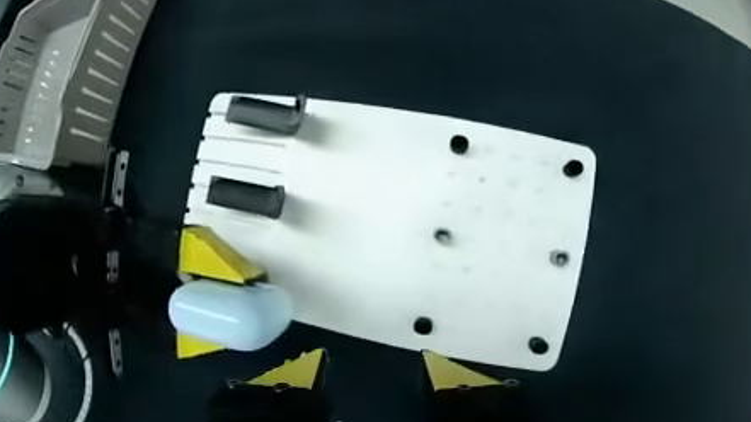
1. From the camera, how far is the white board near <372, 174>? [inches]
9.5
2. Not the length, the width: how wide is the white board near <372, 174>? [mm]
157
